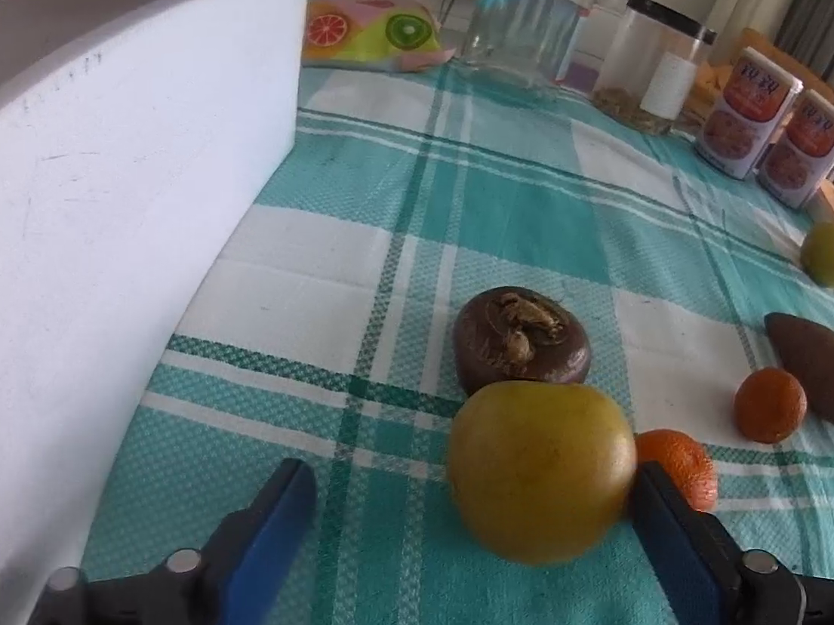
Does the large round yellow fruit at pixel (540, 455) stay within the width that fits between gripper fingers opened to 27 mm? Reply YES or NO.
NO
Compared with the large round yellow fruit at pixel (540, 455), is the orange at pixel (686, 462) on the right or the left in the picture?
right
